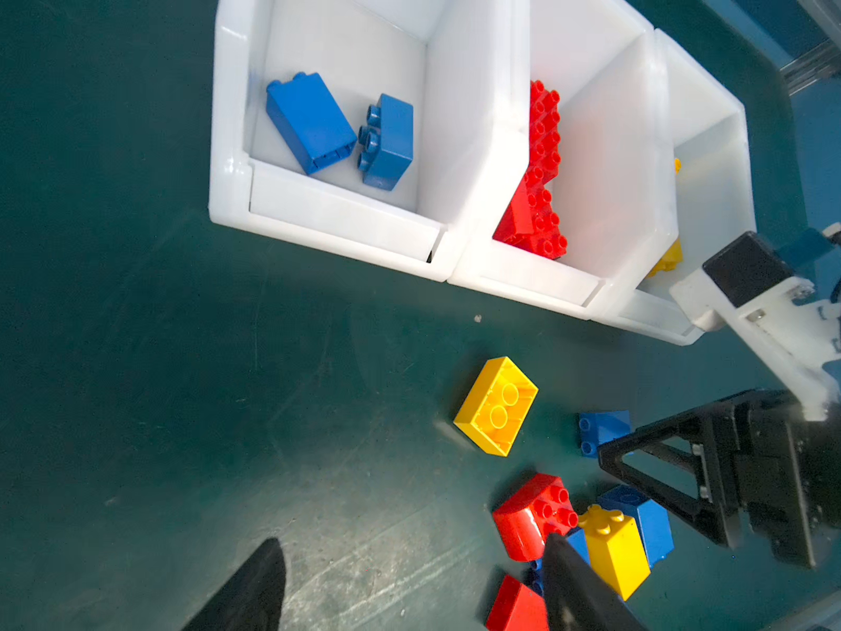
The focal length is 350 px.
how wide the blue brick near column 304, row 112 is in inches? 1.3 in
